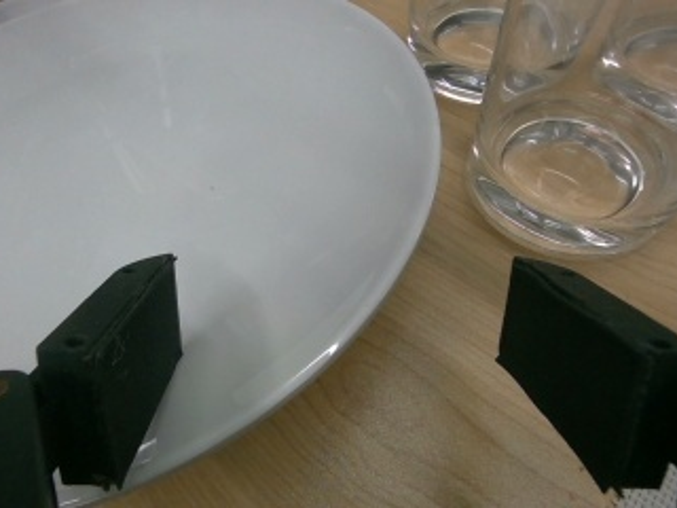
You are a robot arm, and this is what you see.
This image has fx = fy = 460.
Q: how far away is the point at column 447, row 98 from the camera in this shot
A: Estimated at 19.0 cm.
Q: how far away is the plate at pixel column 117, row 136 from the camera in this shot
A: Estimated at 16.0 cm.
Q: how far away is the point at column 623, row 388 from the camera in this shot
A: Estimated at 6.9 cm.
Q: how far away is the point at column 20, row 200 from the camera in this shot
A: Estimated at 14.4 cm.
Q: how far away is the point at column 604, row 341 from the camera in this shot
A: Estimated at 7.2 cm.
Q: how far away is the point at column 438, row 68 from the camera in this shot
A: Estimated at 18.4 cm.
